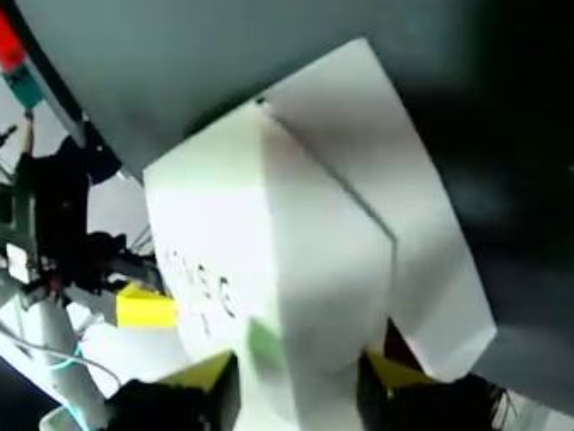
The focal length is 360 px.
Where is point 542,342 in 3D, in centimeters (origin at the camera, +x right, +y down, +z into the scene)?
(11.5, 5.7, 12.4)

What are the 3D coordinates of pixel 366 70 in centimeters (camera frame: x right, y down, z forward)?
(2.2, -4.1, 9.4)

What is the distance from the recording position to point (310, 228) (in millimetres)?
96

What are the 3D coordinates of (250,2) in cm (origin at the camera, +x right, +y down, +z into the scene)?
(-1.3, -7.6, 11.2)

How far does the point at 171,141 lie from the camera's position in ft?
1.021

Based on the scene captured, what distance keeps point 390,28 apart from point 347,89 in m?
0.021

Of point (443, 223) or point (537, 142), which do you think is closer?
point (537, 142)

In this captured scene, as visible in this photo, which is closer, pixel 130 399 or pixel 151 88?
pixel 130 399

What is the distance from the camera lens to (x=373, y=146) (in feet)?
0.322

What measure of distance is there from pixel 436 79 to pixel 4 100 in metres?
3.278

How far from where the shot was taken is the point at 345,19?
91mm

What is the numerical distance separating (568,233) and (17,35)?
1.428 m

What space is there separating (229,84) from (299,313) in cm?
11.8

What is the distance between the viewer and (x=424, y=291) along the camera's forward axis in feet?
0.377

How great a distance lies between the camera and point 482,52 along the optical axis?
2.71 inches

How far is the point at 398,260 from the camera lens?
0.108m

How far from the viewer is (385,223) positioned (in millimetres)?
104

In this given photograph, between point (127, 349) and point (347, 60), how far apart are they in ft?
10.640

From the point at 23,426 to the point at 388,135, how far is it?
12.271 feet

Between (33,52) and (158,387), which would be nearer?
(158,387)

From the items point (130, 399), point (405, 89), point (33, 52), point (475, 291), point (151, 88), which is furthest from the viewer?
point (33, 52)

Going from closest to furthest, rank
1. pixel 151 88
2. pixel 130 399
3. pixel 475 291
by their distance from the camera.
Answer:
pixel 130 399
pixel 475 291
pixel 151 88

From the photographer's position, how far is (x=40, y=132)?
2371 millimetres
